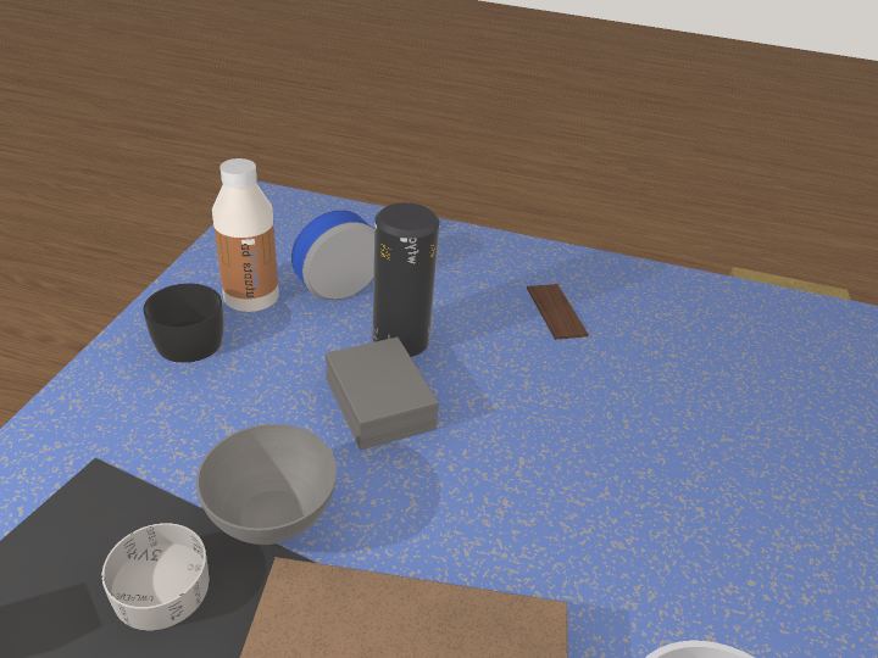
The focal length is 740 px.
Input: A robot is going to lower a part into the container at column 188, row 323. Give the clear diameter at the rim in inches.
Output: 2.4
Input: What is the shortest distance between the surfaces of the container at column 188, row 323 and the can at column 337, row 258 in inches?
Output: 3.1
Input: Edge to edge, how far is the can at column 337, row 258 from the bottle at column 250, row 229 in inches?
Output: 0.6
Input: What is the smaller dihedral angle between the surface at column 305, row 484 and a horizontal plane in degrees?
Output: 52
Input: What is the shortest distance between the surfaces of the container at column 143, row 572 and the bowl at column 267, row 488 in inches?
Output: 0.5
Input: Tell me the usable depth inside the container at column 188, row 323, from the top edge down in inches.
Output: 1.5
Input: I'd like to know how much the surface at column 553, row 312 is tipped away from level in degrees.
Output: 0
